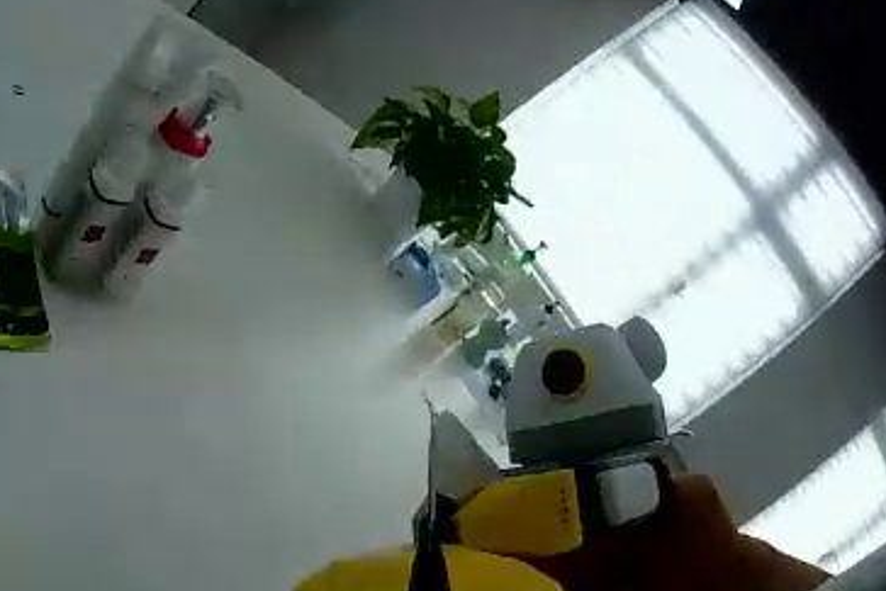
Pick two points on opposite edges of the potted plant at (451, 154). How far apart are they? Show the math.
True span ≈ 32.3 cm
Opposite edges: (405, 97), (496, 209)
Apparent span = √((496 - 405)² + (209 - 97)²) = 144 px
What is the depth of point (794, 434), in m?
2.009
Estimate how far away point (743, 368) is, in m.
2.119
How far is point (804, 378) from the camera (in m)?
2.004
